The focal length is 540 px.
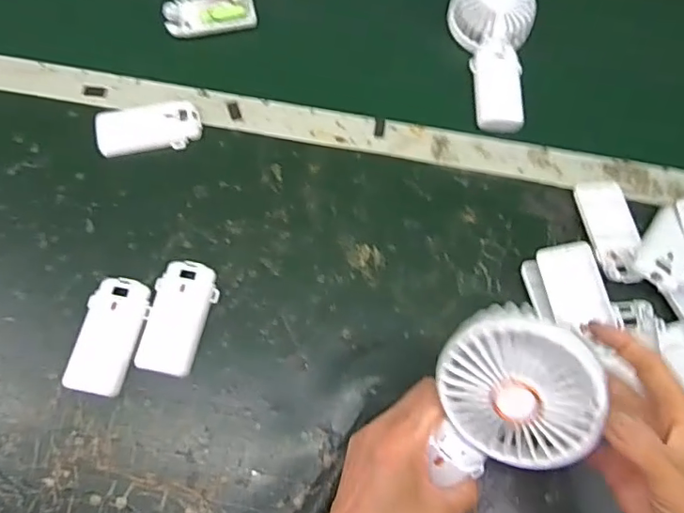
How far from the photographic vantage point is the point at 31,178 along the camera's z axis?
50.0 centimetres

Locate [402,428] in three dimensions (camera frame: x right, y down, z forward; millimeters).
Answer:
(37, 105, 325)

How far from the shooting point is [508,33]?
56.9 centimetres

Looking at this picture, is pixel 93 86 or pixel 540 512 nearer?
pixel 540 512

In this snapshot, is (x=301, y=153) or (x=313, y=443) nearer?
(x=313, y=443)

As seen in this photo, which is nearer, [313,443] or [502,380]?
[502,380]

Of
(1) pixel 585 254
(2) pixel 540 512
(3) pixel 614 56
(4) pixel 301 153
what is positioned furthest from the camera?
(3) pixel 614 56

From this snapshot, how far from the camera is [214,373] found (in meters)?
0.43

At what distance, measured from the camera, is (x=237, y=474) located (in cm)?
40.5

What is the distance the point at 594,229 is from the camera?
1.592 ft

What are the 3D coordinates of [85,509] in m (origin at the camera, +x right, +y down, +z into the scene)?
(-0.188, 0.186, 0.394)

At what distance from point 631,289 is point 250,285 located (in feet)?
1.12

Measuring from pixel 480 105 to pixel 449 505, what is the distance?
392 millimetres

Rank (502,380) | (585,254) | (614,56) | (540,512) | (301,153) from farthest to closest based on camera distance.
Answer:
(614,56) > (301,153) > (585,254) > (540,512) > (502,380)

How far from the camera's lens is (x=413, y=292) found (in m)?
0.47

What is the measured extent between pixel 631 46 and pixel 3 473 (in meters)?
0.95

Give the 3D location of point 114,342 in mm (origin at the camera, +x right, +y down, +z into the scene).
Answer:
(-184, 70, 433)

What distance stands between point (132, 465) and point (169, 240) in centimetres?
18.8

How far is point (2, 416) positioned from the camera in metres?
0.42

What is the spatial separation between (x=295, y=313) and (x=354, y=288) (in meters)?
0.06

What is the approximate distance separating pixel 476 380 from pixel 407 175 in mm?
263

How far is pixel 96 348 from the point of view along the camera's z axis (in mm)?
432

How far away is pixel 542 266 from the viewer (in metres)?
0.46
